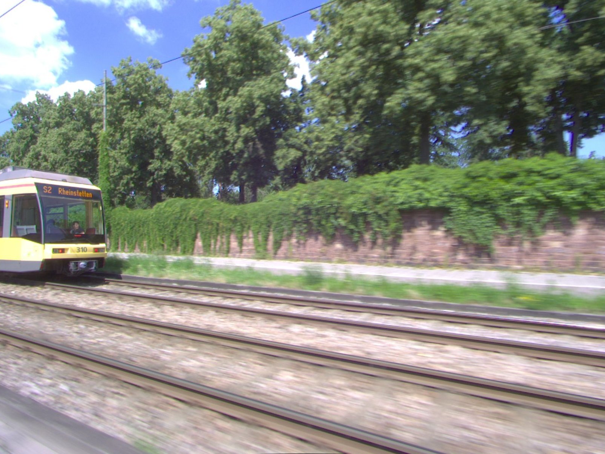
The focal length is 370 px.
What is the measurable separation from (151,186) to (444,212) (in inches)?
1053

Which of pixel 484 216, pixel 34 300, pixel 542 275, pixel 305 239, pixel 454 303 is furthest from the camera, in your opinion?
pixel 305 239

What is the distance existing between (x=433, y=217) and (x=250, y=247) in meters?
9.02

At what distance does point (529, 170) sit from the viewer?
36.4 feet

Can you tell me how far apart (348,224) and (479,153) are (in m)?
22.1

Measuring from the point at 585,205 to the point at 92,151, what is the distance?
42.4 meters

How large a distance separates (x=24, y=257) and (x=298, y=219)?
31.2 ft

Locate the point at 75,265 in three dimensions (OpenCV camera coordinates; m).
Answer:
(-6.94, 1.13, 11.31)

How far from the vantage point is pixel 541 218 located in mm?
11178

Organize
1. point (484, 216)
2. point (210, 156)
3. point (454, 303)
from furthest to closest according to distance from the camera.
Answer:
point (210, 156) > point (484, 216) > point (454, 303)

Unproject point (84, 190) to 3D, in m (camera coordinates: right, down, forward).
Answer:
(-6.83, -1.11, 11.66)

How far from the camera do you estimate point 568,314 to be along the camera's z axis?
627cm

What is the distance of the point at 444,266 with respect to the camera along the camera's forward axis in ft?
40.9

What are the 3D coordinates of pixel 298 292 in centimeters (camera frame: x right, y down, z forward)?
(-11, 154, 903)

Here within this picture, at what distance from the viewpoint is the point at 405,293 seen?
8012 millimetres

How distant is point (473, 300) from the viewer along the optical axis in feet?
24.0

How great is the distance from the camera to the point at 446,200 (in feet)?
40.0

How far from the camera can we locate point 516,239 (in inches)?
454

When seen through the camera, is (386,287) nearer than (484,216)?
Yes

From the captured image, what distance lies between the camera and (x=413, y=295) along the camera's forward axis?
7766 millimetres

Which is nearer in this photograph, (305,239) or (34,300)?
(34,300)

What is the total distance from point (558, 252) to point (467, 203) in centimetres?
285
